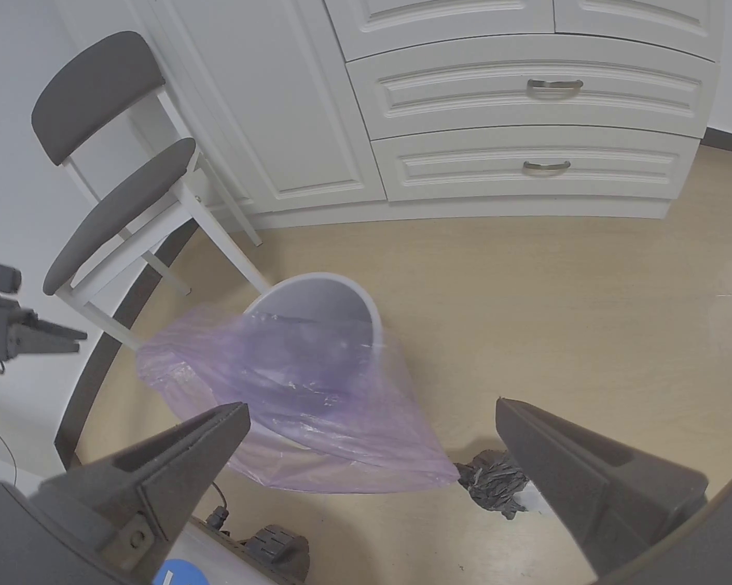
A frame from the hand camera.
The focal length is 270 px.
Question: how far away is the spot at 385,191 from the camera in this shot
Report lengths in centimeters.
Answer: 68.3 cm

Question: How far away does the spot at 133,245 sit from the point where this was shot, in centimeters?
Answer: 38.3 cm

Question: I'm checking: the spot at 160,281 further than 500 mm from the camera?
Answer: yep

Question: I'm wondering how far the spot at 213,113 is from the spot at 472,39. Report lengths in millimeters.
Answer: 638 mm

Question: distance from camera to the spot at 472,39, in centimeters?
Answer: 33.3 cm

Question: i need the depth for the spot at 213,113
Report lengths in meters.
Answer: 0.563 m

